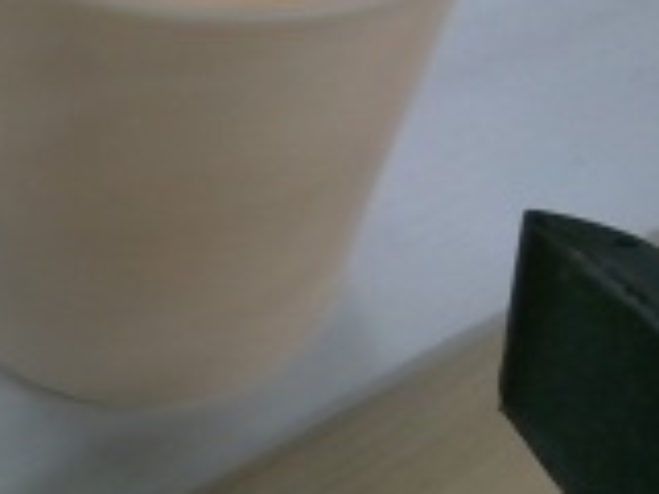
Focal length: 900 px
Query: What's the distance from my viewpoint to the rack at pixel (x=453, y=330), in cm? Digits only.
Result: not in this picture
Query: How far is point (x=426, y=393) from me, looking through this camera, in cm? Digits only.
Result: 20.0
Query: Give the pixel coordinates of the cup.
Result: (x=158, y=67)
